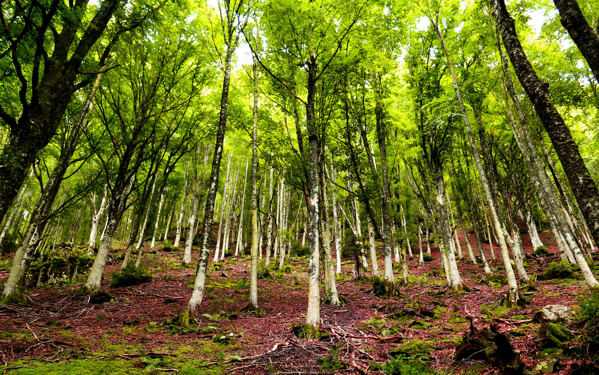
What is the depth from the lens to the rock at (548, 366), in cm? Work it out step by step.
Opposite edges: (535, 369), (558, 361)
Actual span parallel to the image plane ≈ 32.0 cm
Apparent span = √((558 − 535)² + (369 − 361)²) = 24 px
Focal length ≈ 240 px
Distance from the camera = focal length × actual span ÷ apparent span = 240 × 32.0 ÷ 24 = 320.0 cm
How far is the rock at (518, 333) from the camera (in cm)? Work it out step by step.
Opposite edges: (508, 333), (525, 333)
Actual span parallel to the image plane ≈ 33.2 cm
Apparent span = 525 − 508 = 17 px
Distance from the camera = focal length × actual span ÷ apparent span = 240 × 33.2 ÷ 17 = 468.7 cm
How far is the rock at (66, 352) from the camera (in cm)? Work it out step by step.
Opposite edges: (57, 355), (74, 350)
Actual span parallel to the image plane ≈ 31.9 cm
Apparent span = √((74 − 57)² + (355 − 350)²) = 18 px
Distance from the camera = focal length × actual span ÷ apparent span = 240 × 31.9 ÷ 18 = 425.3 cm
